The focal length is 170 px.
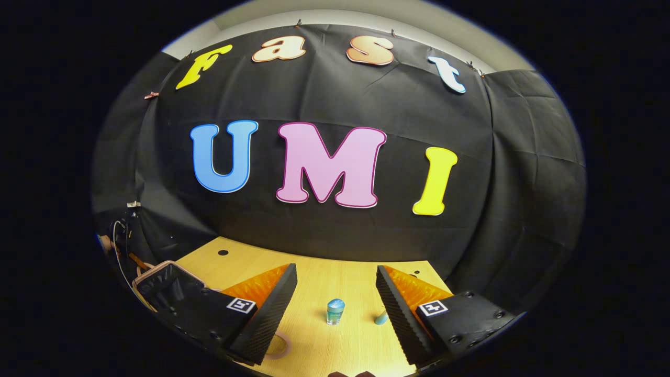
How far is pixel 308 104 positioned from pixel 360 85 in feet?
0.692

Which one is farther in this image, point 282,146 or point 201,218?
point 201,218

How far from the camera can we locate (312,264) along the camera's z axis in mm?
657

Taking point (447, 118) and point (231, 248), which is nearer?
point (447, 118)

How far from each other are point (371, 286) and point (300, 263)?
31.5 centimetres

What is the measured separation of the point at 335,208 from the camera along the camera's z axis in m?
0.609

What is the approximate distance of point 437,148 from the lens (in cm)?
54.4

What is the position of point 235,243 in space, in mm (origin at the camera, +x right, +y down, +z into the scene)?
(-502, 287, 694)

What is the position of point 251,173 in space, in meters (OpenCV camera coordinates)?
(-0.316, -0.084, 0.569)

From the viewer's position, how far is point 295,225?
25.18 inches

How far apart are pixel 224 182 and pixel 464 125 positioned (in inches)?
41.09

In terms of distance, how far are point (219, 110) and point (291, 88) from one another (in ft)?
1.042

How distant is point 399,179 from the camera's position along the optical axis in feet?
1.894

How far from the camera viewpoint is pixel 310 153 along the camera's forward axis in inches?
21.69

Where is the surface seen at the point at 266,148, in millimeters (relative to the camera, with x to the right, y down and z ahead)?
(-250, -178, 547)

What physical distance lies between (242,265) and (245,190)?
13.84 inches

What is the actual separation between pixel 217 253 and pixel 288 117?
72.0cm

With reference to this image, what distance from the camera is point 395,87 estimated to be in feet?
1.612

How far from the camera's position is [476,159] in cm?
54.8

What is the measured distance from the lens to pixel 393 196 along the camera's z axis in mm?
593

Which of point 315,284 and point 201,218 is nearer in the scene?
point 315,284
